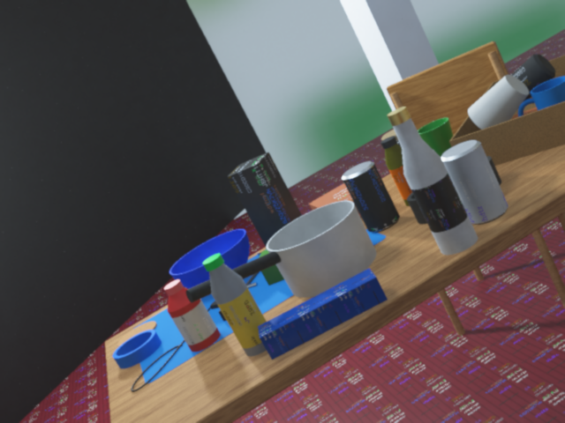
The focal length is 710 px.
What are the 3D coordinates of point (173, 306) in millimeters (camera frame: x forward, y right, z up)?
(1202, -184, -160)

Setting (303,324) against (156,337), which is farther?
(156,337)

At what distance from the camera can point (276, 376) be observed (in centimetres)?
100.1

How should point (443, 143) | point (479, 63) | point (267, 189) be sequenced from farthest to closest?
point (479, 63) → point (443, 143) → point (267, 189)

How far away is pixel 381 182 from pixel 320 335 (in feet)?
1.253

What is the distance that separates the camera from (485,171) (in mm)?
1102

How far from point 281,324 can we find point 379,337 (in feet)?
5.935

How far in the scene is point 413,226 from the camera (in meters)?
1.273

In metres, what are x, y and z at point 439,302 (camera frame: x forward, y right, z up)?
(2.806, 0.617, -0.360)

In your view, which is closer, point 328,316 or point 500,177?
point 328,316

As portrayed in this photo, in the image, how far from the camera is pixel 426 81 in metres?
2.564

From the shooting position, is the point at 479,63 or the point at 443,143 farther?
the point at 479,63

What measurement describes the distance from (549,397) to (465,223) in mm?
1132

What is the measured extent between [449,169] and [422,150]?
0.092m

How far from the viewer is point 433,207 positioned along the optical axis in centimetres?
105.7

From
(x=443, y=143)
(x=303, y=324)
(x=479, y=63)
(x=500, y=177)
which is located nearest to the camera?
(x=303, y=324)

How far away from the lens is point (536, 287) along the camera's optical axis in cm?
254.9

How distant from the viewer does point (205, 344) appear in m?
1.213

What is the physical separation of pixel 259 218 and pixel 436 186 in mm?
497

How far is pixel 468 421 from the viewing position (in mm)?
2045

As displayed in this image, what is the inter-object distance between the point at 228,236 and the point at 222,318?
1.058ft

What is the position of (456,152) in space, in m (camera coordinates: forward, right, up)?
(1.111, 0.272, 0.093)

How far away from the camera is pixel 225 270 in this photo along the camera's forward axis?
106.9 centimetres
